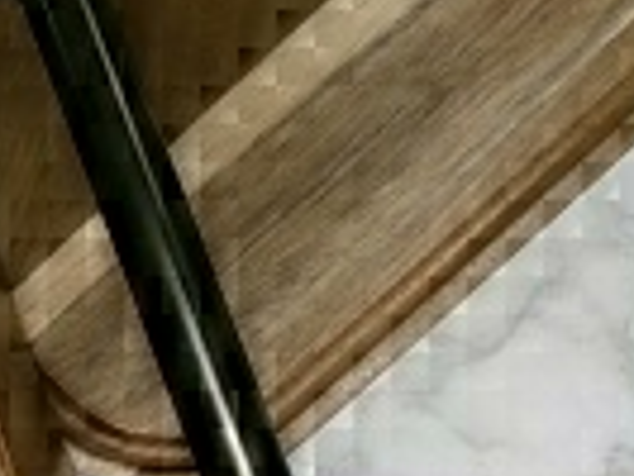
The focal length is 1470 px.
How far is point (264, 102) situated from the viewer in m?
0.434

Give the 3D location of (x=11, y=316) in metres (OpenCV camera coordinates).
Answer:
(-0.086, 0.023, 0.414)

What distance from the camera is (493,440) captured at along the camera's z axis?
1.475 ft

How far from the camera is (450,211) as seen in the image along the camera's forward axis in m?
0.438

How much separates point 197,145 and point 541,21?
10.6 centimetres

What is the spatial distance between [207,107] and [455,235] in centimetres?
8.1

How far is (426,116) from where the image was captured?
0.437 meters

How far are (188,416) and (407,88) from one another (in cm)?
12.8

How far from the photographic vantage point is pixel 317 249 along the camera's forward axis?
0.434 meters

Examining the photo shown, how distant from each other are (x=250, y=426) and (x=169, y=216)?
0.055 m

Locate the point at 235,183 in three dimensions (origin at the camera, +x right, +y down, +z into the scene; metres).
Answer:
(-0.024, -0.016, 0.433)

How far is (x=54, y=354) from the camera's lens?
0.429 meters

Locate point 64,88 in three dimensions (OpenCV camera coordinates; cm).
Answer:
(-6.4, -3.8, 36.8)

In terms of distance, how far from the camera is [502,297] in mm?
450

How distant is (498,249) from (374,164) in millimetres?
44

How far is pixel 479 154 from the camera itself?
438 millimetres

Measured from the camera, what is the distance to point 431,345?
45.0cm

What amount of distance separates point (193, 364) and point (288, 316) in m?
0.075
